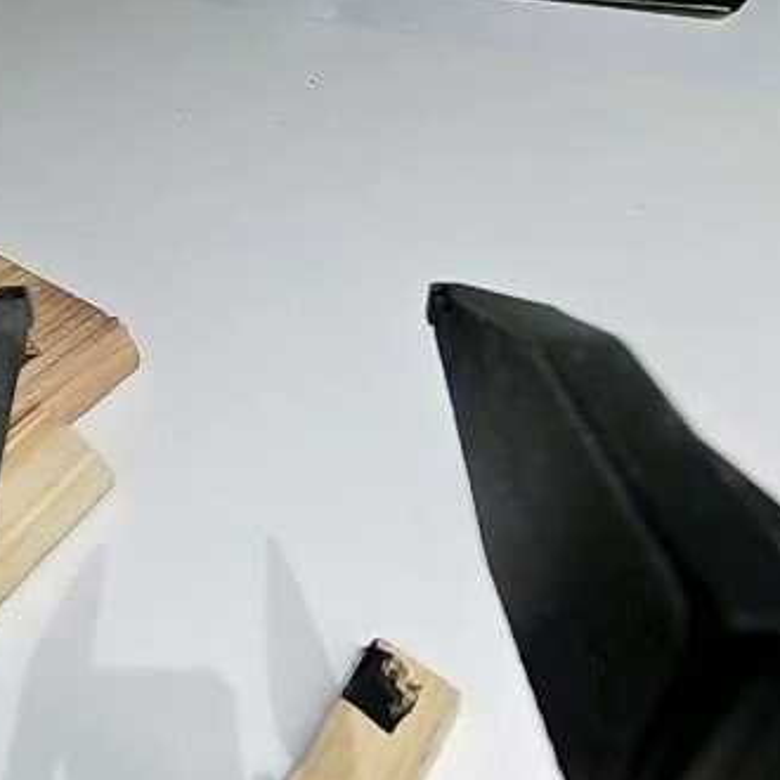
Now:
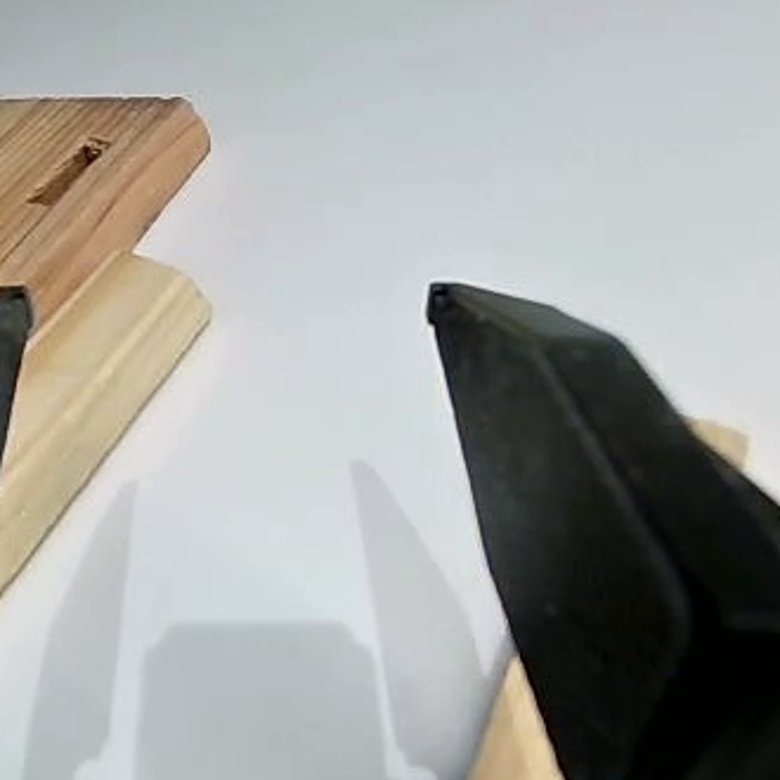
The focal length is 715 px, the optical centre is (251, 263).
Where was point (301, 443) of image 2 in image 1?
[159, 623]
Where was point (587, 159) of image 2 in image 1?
[437, 405]
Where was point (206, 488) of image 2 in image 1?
[78, 649]
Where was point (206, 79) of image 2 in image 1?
[166, 231]
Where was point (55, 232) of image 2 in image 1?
hidden
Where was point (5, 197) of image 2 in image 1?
out of view
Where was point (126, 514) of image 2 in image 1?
[11, 660]
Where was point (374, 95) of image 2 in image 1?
[296, 291]
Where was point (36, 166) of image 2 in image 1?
out of view
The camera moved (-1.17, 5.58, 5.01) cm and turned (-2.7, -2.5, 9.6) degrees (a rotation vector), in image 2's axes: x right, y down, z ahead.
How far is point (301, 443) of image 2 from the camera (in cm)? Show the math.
In image 1: (159, 623)
Lens distortion: small
Without the rotation = (159, 623) rotated by (2.7, 2.5, -9.6) degrees = (249, 588)
Disparity in y = 588 − 443 = 145 px
Pixels from centre = 588 − 263 = 325 px
Depth = (focal length × move down − pixels from centre × move ahead) ÷ disparity = (715 × 5.58 − 325 × 5.01) ÷ 145 = (3989.7 − 1628.25) ÷ 145 = 2361.45 ÷ 145 = 16.3 cm
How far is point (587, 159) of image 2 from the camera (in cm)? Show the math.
In image 1: (437, 405)
Lens distortion: small
Without the rotation = (437, 405) rotated by (2.7, 2.5, -9.6) degrees = (488, 336)
Disparity in y = 336 − 159 = 177 px
Pixels from centre = 336 − 263 = 73 px
Depth = (focal length × move down − pixels from centre × move ahead) ÷ disparity = (715 × 5.58 − 73 × 5.01) ÷ 177 = (3989.7 − 365.73) ÷ 177 = 3623.97 ÷ 177 = 20.5 cm
